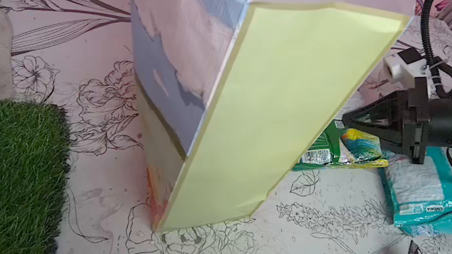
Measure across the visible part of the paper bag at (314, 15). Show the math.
Actual span ≈ 18.6 cm
Opposite edges: (132, 30), (413, 7)
Span in pixels = sqrt((413 - 132)^2 + (30 - 7)^2) = 282 px
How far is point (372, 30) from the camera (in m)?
0.197
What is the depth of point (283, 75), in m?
0.210
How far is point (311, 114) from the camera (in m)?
0.246
